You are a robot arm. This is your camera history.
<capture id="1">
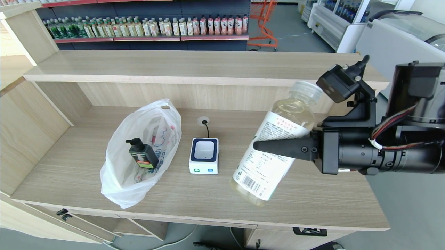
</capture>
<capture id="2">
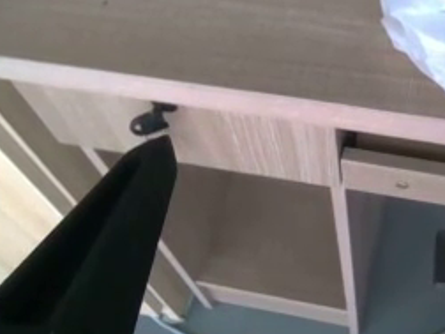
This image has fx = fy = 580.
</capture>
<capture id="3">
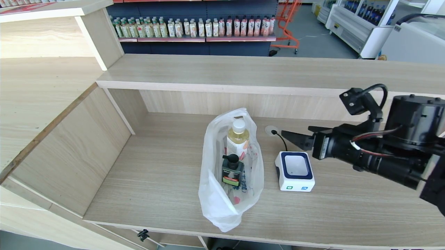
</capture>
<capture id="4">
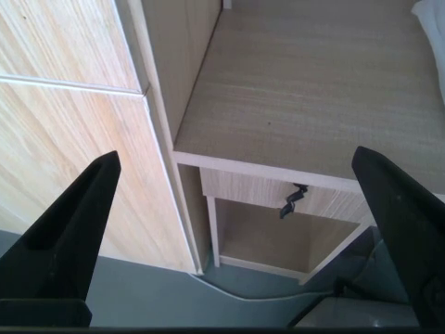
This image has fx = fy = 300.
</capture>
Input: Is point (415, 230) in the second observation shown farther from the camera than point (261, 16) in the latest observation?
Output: Yes
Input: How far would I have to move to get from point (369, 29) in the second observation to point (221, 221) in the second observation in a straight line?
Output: Around 66.7 cm
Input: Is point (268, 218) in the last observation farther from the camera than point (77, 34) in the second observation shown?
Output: Yes
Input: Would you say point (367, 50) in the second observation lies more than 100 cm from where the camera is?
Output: No
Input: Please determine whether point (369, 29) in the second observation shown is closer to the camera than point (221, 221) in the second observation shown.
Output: Yes
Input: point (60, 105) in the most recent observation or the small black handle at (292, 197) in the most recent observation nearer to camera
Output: Point (60, 105) in the most recent observation
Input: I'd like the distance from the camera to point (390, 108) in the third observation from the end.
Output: Around 39.8 cm
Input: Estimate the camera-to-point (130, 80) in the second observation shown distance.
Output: Around 46.9 cm
